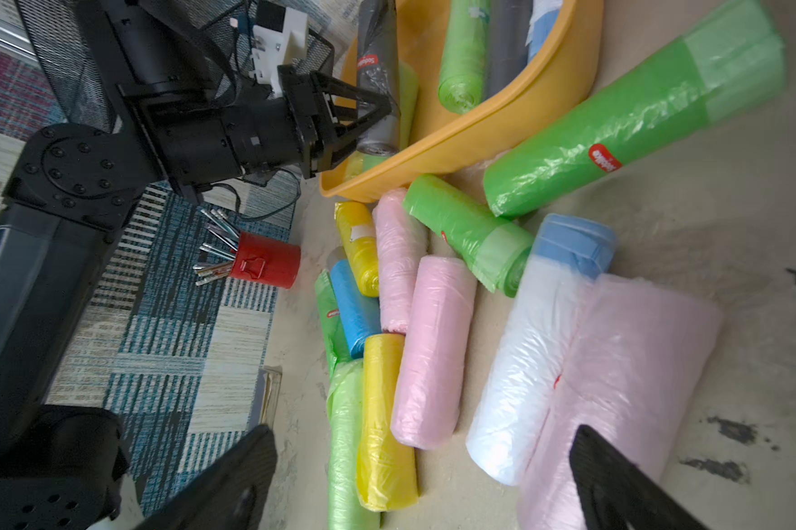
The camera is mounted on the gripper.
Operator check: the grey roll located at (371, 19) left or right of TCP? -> left
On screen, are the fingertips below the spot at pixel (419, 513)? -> no
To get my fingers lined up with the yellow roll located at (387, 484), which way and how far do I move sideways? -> left 3 centimeters
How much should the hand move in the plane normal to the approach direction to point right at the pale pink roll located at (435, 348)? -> right 1 centimeter and down 7 centimeters
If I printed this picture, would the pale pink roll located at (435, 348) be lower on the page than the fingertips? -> no
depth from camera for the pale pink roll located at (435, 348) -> 23 centimeters
